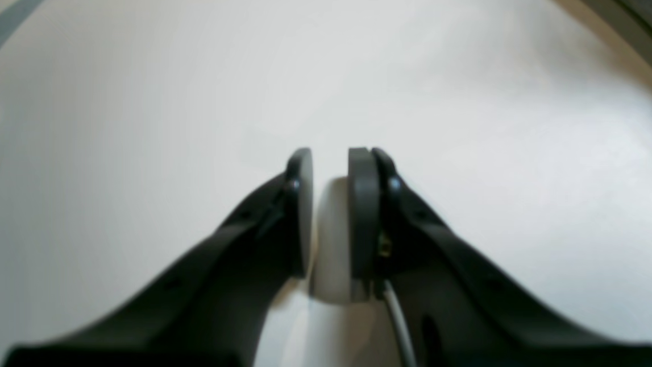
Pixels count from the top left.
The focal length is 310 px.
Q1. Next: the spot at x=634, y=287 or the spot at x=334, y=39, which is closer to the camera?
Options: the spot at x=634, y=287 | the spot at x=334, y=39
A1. the spot at x=634, y=287

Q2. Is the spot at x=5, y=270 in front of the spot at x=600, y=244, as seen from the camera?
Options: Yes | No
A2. No

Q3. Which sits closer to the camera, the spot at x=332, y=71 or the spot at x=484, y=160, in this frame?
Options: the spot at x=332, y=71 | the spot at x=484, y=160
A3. the spot at x=484, y=160

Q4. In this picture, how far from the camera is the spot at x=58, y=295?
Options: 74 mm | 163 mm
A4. 163 mm

